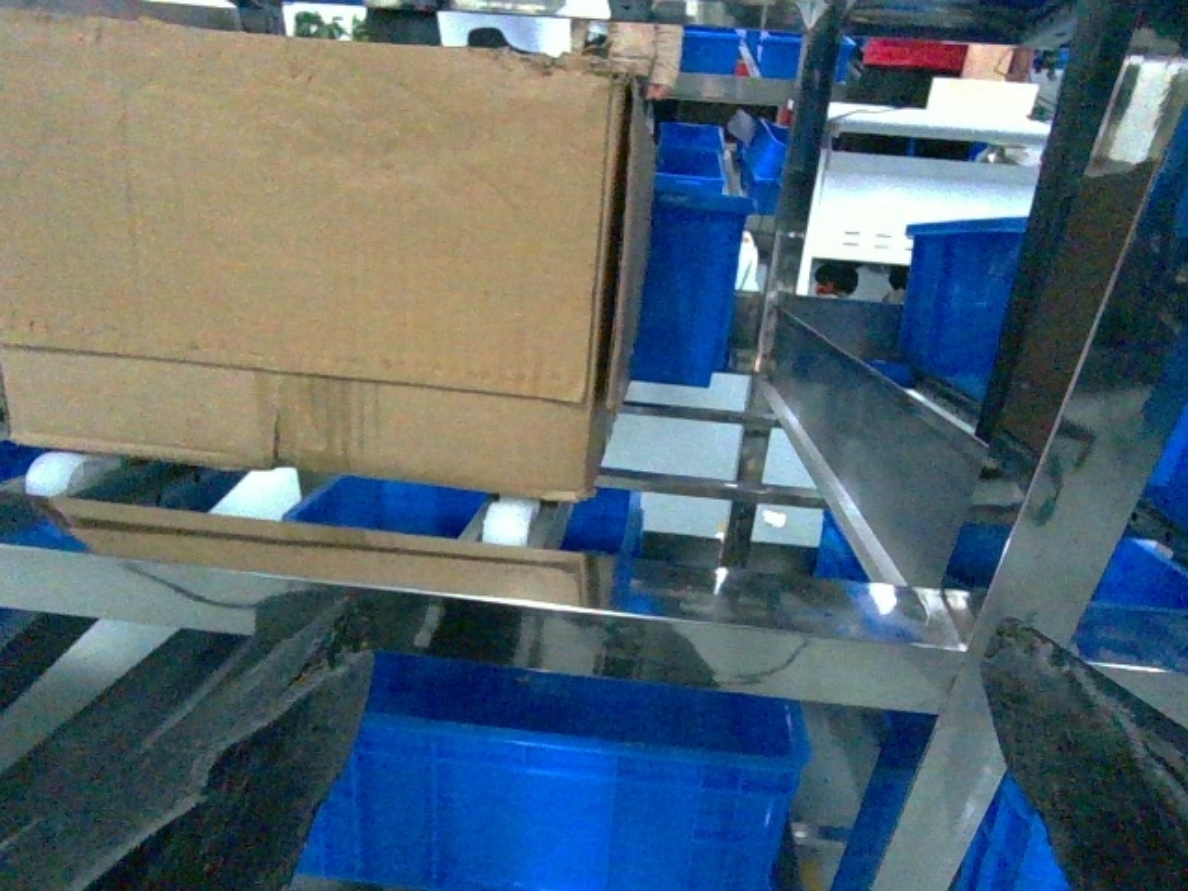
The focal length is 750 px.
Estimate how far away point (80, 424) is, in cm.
37.3
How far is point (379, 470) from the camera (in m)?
0.370
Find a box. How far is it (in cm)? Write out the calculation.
Location: (318, 223)
Opposite edges: (293, 466), (332, 41)
Size in the image = √((332 - 293)² + (466 - 41)²) = 427 px
Real size ≈ 19.3 cm
Depth = focal length × real size / size in the image = 750 × 19.3 / 427 = 33.9 cm
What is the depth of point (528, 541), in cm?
35.2
